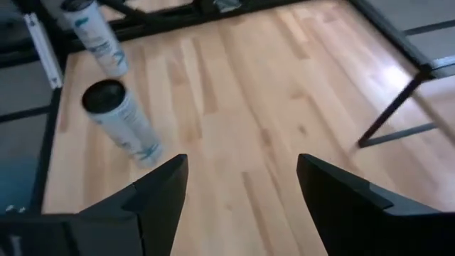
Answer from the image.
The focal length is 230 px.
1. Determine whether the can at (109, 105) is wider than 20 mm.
yes
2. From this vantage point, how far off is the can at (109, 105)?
The camera is 26.6 cm from the can at (109, 105).
